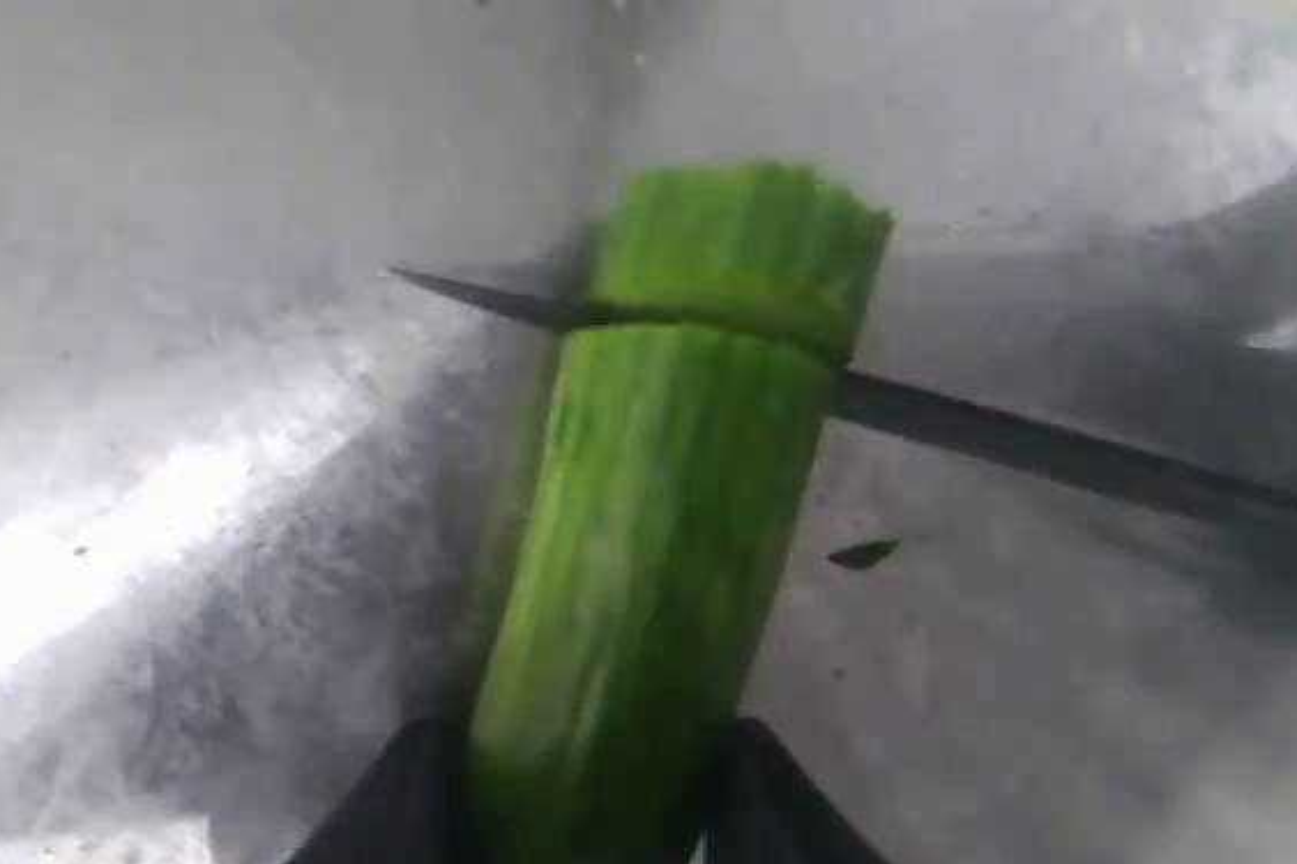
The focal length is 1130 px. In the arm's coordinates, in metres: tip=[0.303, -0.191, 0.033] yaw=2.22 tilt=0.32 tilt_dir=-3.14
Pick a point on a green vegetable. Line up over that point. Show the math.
Green vegetable: pixel (641, 625)
Where the gripper would land: (582, 804)
Error right in the image ≈ 0.001 m
Error up in the image ≈ 0.023 m
Image right, in the arm's axes = (cos(yaw), sin(yaw)) = (cos(2.22), sin(2.22)) = (-0.605, 0.797)
Image up, in the arm's axes = (-sin(yaw), cos(yaw)) = (-0.797, -0.605)
Move = error right × image right + error up × image up = 0.001 × (-0.605, 0.797) + 0.023 × (-0.797, -0.605) = (-0.019, -0.013) m
Target = tip + move = (0.303, -0.191) + (-0.019, -0.013) = (0.284, -0.204) m
Distance to move = √((-0.019)² + (-0.013)²) = 0.023 m
Lined up before moving (within 0.02 m)? 0.023 ≥ 0.02, so no
